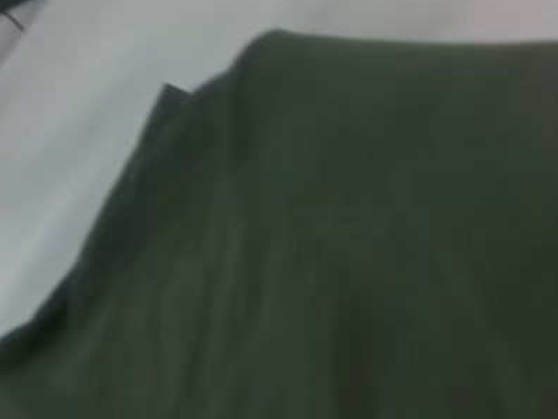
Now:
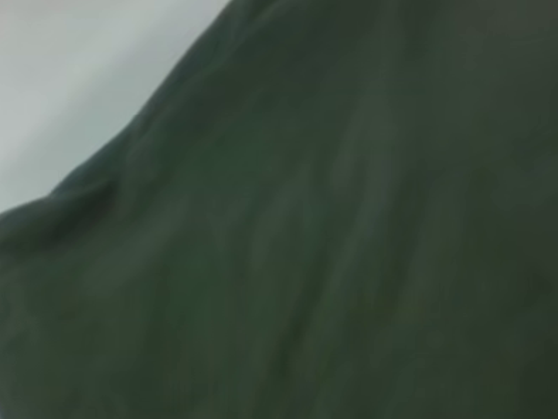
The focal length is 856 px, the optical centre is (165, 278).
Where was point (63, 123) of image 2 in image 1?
[33, 279]
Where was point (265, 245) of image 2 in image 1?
[176, 309]
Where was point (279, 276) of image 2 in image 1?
[189, 327]
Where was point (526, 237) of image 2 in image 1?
[339, 244]
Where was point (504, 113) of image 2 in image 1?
[309, 167]
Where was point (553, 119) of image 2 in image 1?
[337, 161]
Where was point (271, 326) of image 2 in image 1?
[186, 363]
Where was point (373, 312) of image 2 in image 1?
[253, 329]
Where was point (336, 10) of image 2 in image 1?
[193, 134]
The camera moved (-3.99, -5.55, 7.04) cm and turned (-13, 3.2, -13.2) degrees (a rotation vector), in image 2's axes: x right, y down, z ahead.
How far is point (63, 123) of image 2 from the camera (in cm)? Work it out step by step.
Match in image 1: (33, 279)
Lens distortion: small
Corrected for the turn = (33, 279) rotated by (13, -3.2, 13.2) degrees = (5, 45)
Disparity in y = 45 - 123 = -78 px
Pixels from centre = 45 - 278 = -233 px
Depth = (focal length * move down - pixels from centre * move ahead) / disparity = (856 * (-5.55) - (-233) * 7.04) / (-78) = (-4750.8 - (-1640.32)) / (-78) = -3110.48 / (-78) = 39.9 cm
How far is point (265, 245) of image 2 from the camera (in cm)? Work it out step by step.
Match in image 1: (176, 309)
Lens distortion: small
Corrected for the turn = (176, 309) rotated by (13, -3.2, 13.2) degrees = (143, 111)
Disparity in y = 111 - 245 = -134 px
Pixels from centre = 111 - 278 = -167 px
Depth = (focal length * move down - pixels from centre * move ahead) / disparity = (856 * (-5.55) - (-167) * 7.04) / (-134) = (-4750.8 - (-1175.68)) / (-134) = -3575.12 / (-134) = 26.7 cm
